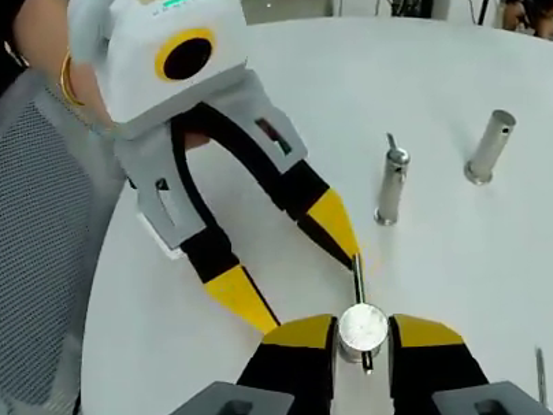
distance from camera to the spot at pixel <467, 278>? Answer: ~15.6 centimetres
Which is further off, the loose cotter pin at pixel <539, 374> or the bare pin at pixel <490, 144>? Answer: The bare pin
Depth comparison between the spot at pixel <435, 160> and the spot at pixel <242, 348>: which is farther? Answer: The spot at pixel <435, 160>
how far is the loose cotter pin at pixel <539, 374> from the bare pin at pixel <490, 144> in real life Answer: ~17.1 centimetres
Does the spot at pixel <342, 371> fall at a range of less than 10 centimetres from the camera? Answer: No
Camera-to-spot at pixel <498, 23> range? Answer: ~130.3 centimetres
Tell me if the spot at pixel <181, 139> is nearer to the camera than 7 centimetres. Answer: No
